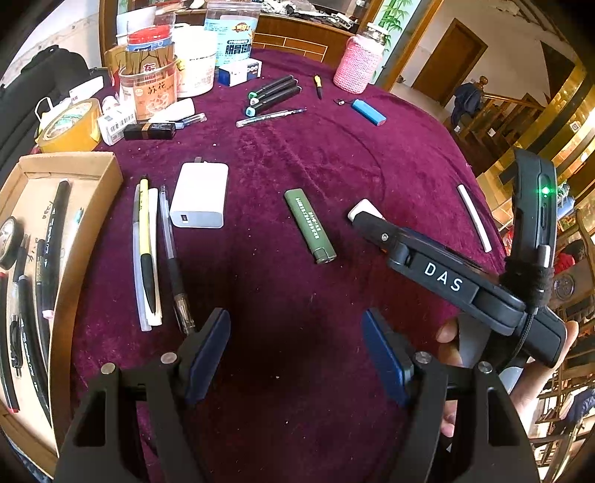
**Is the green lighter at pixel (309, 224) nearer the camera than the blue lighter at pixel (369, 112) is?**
yes

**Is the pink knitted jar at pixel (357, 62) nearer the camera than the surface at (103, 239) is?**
no

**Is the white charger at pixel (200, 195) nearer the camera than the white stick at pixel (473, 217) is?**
yes

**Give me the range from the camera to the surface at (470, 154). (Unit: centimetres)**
205.3 cm

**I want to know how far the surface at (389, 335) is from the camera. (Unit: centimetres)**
8.5 cm

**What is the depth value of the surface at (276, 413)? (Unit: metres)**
0.141 m

